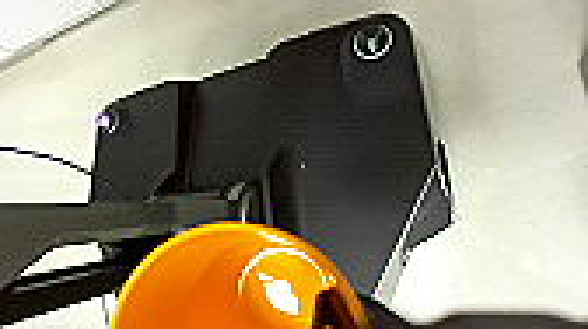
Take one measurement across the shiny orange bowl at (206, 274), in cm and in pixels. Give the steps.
Real size ≈ 9.0 cm
Opposite edges: (131, 274), (341, 274)
Apparent size = 341 − 131 = 210 px
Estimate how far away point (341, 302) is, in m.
0.125
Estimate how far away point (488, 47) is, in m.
0.652
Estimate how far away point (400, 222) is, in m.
0.392
